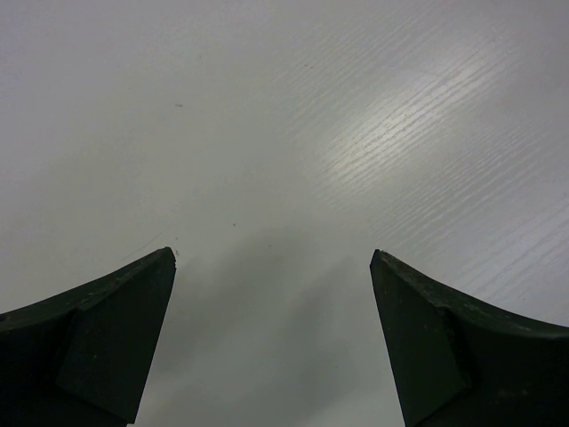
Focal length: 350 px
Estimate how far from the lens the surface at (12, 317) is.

Around 3.0 inches.

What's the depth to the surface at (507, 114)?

Around 8.1 inches.

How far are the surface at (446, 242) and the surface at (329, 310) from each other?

Around 3.2 inches.

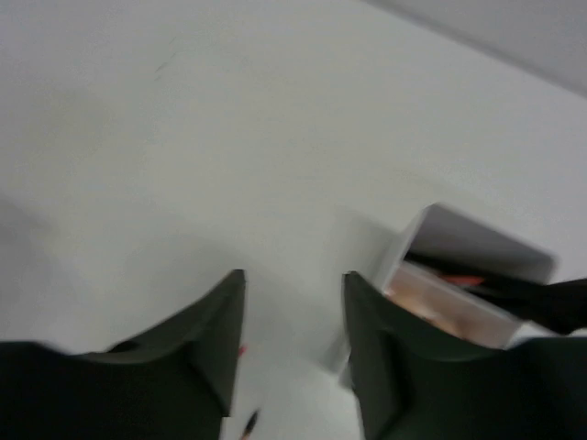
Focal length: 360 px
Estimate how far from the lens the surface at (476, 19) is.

Around 16.5 inches.

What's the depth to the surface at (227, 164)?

Around 15.8 inches.

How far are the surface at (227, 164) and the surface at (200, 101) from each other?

Around 3.5 inches.

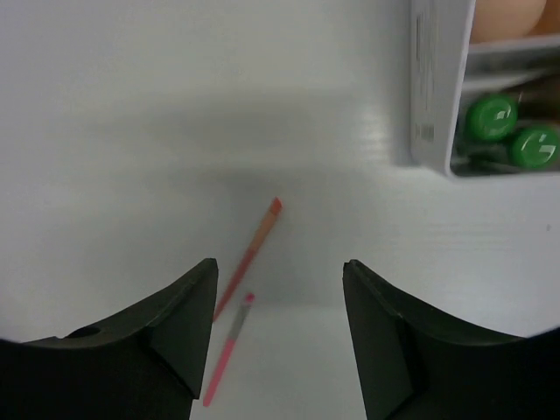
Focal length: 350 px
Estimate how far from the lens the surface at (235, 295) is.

Around 9.6 inches.

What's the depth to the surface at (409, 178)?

Around 8.3 inches.

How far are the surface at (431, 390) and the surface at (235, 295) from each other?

Around 7.7 inches.

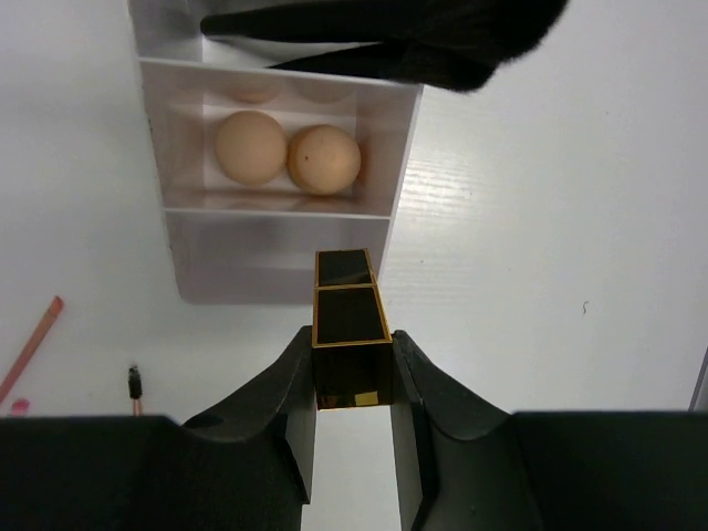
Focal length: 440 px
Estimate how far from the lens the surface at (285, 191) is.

Around 10.2 inches.

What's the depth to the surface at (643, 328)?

Around 13.5 inches.

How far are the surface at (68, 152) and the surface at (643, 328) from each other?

Around 16.3 inches.

